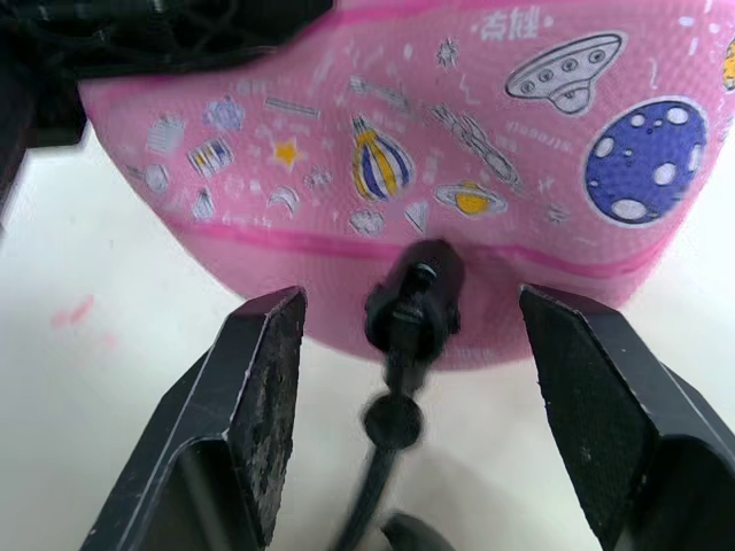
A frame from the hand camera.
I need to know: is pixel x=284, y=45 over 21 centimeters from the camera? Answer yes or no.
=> no
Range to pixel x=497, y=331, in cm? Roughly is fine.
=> 11 centimeters.
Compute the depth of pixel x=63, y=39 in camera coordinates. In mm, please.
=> It's about 95 millimeters away.
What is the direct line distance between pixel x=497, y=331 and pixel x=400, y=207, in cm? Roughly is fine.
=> Looks like 4 centimeters.
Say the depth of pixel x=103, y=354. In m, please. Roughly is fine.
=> Its depth is about 0.22 meters.
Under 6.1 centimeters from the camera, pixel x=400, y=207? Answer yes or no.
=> no
